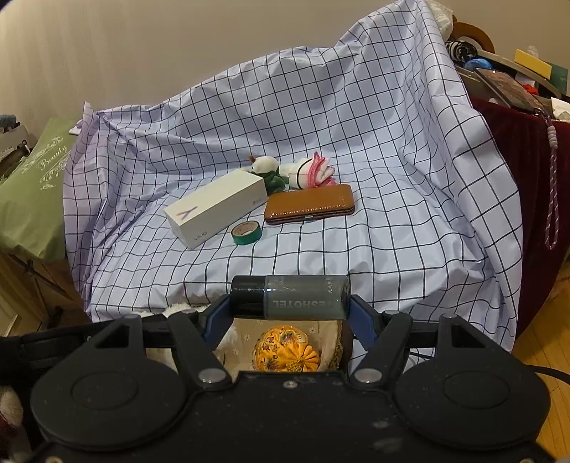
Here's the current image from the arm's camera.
[request] Imagine someone sliding the black grid over to the bottle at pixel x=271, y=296. Right or left, in the image?
[reply] Left.
[request] The bottle is where the white box at pixel x=222, y=201 needs to go. Does it have to move closer to the camera or farther from the camera?
[reply] Closer.
[request] Image-space vertical direction needed to move the white box at pixel x=222, y=201 onto the bottle: up or down?
[reply] Down.
[request] in this photo, which way does the white box at pixel x=222, y=201 have to slide to end up at the black grid: right or left?
[reply] Right.
[request] quick depth q: does the bottle need to go farther from the cam or closer to the cam to get to the black grid?
[reply] Farther.
